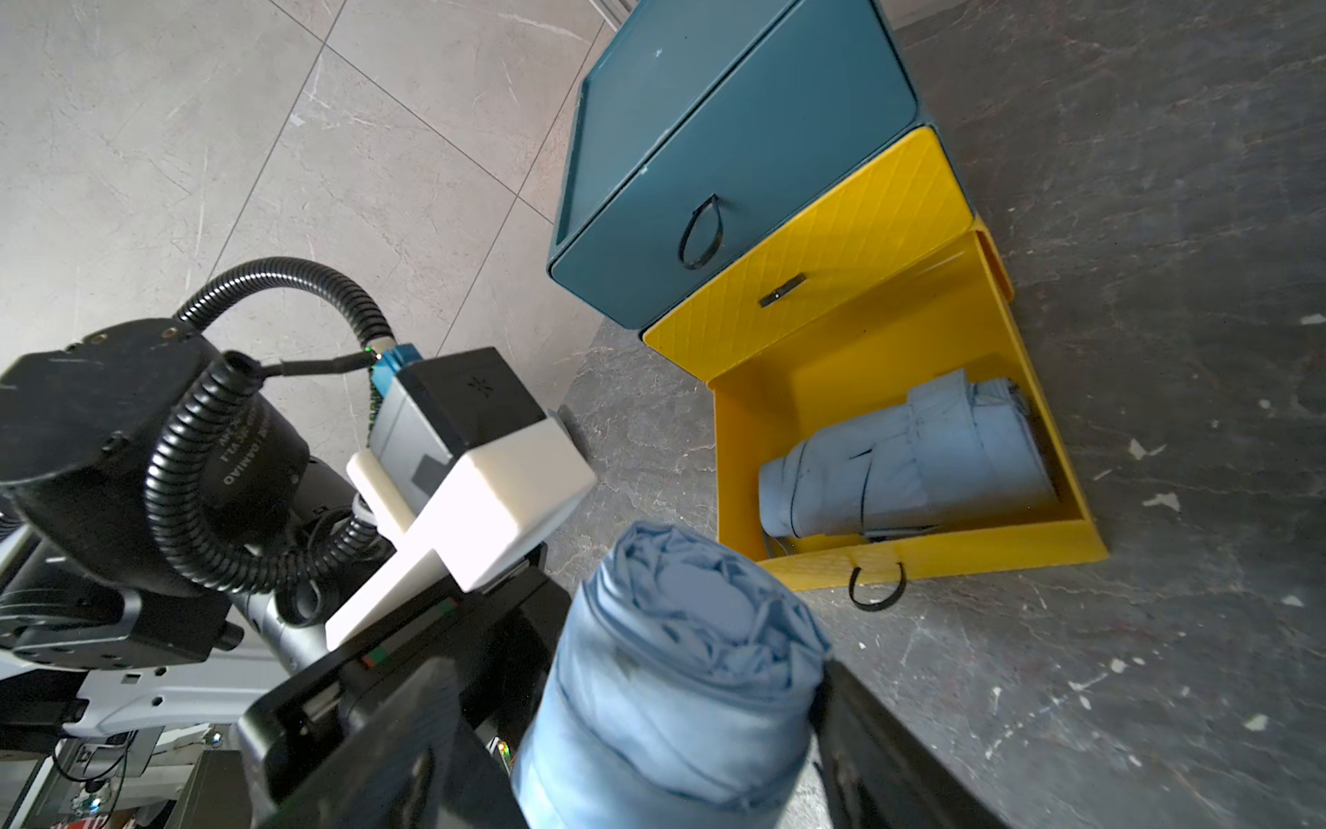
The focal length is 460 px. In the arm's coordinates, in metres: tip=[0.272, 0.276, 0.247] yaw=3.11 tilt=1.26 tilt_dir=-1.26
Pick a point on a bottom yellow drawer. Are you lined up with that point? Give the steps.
Bottom yellow drawer: at (927, 323)
Going straight down, the gripper lands at: (987, 752)
Gap right in the picture ~ 0.057 m, ignoring height (the point only appears left of the landing spot because of the viewpoint)
Gap up in the picture ~ 0.228 m
Picture right, in the arm's axes = (cos(yaw), sin(yaw)) = (cos(3.11), sin(3.11)) = (-1.000, 0.032)
Picture up, in the arm's axes = (-sin(yaw), cos(yaw)) = (-0.032, -1.000)
Move = gap right * picture right + gap up * picture up = 0.057 * (-1.000, 0.032) + 0.228 * (-0.032, -1.000) = (-0.064, -0.226) m
New position = tip + move = (0.272, 0.276) + (-0.064, -0.226) = (0.208, 0.050) m
Length of the move = sqrt((-0.064)**2 + (-0.226)**2) = 0.235 m
Lined up (within 0.02 m)? 0.235 >= 0.02, so no
